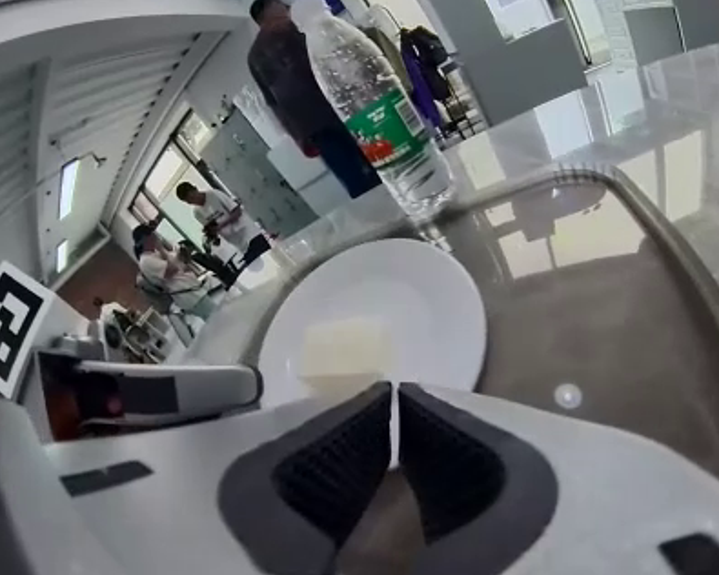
* **depth reading for the point at (550, 31):** 31 inches
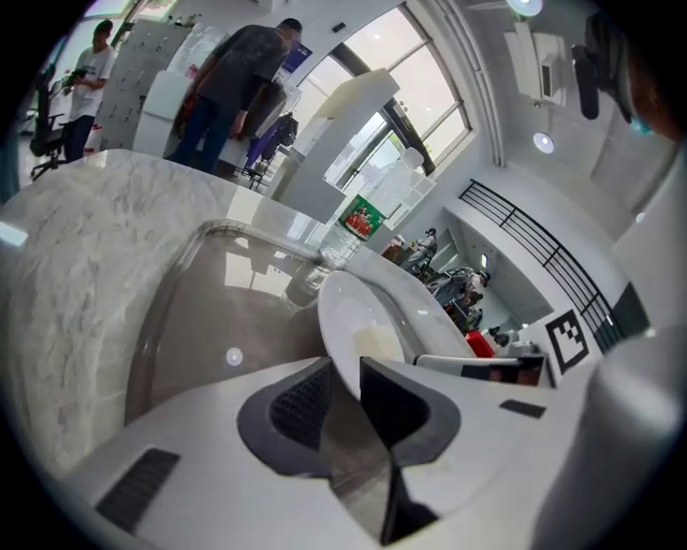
* **depth reading for the point at (268, 321):** 5 inches
